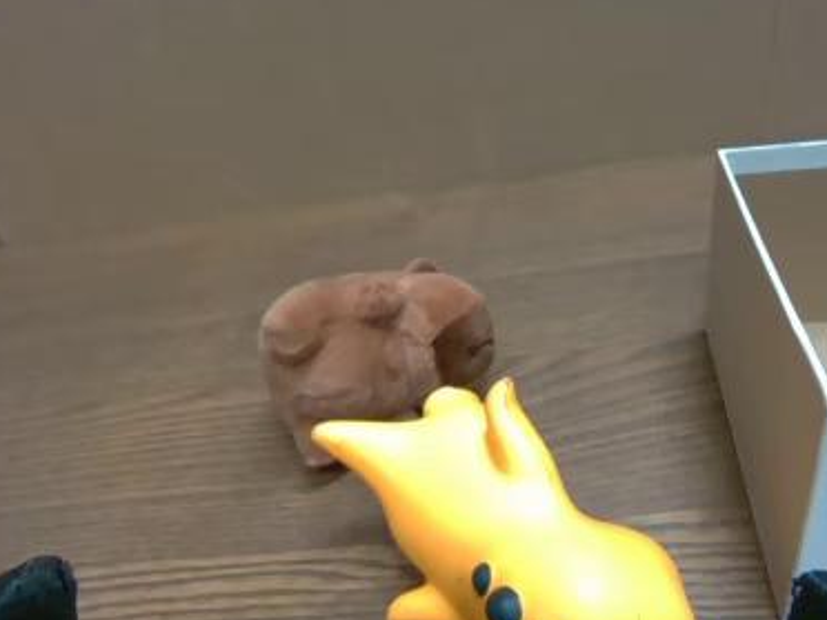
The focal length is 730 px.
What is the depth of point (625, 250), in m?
0.474
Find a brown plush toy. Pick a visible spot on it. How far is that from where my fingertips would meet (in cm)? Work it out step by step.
Where the fingertips would meet: at (431, 596), depth ~ 9.5 cm
Brown plush toy: at (379, 336), depth ~ 32.7 cm
Ahead = object depth - fingertip depth = 32.7 - 9.5 = 23.2 cm
Right of the fingertips ~ -2.6 cm
Down from the fingertips ~ -3.5 cm
Total distance = sqrt(ahead**2 + right**2 + down**2) = sqrt(23.2**2 + (-2.6)**2 + (-3.5)**2) = 23.6 cm
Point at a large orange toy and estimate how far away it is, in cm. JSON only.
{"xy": [556, 583], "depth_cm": 20.4}
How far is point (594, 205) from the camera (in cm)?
53.3
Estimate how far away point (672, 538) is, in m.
0.284
